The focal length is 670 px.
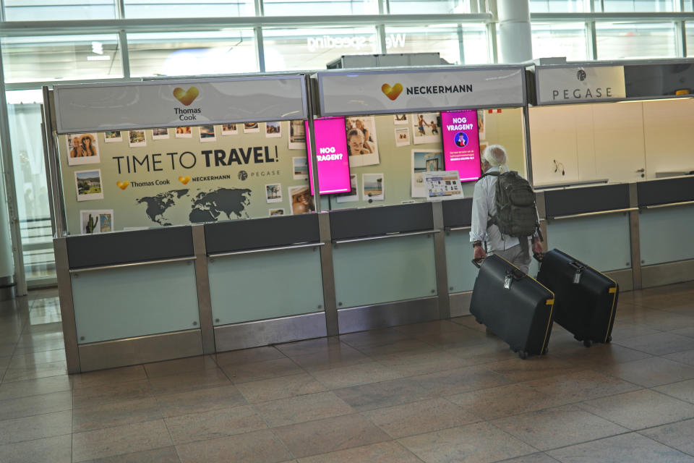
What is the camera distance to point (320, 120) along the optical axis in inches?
279

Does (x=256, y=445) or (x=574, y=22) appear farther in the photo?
(x=574, y=22)

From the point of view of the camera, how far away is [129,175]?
6.23 m

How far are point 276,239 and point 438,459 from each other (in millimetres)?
2981

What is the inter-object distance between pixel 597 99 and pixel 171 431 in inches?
203

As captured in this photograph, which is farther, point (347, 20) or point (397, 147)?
point (347, 20)

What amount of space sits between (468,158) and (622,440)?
4.55m

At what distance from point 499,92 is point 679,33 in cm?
895

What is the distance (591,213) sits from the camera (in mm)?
6891

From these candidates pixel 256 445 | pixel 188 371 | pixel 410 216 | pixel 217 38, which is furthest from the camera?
pixel 217 38

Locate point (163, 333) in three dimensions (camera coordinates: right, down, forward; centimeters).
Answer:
(-153, 85, 561)

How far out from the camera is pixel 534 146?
7.56m

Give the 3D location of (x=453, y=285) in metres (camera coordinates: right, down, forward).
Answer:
(1.03, 0.52, 6.46)

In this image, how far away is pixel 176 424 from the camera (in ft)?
13.2

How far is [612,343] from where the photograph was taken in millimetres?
5094

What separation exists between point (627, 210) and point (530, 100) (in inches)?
63.7

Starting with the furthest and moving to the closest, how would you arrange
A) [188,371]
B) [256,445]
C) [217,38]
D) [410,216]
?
[217,38] → [410,216] → [188,371] → [256,445]

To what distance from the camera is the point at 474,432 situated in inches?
140

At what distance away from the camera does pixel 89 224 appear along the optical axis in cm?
606

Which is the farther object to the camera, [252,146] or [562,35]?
[562,35]

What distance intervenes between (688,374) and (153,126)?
14.1 feet

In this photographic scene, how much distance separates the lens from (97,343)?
5453 millimetres

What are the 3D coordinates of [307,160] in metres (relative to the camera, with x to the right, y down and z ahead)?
(-0.40, -0.72, 6.83)
